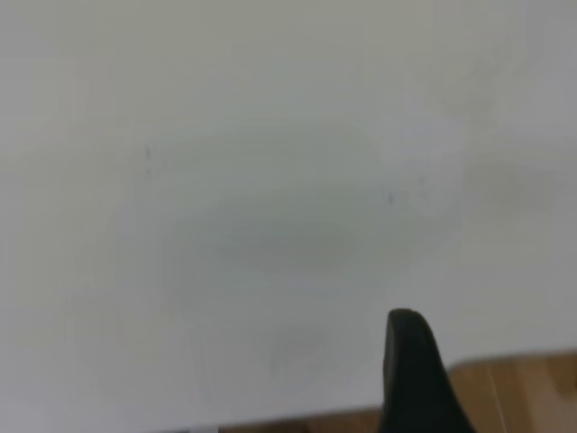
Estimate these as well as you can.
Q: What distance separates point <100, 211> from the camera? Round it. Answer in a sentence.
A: The depth at point <100, 211> is 46 cm.
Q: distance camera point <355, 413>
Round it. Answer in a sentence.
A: The camera sees point <355, 413> at a depth of 40 cm.
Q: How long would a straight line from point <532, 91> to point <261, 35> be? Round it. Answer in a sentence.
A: In the real scene, point <532, 91> and point <261, 35> are separated by 25 cm, point to point.
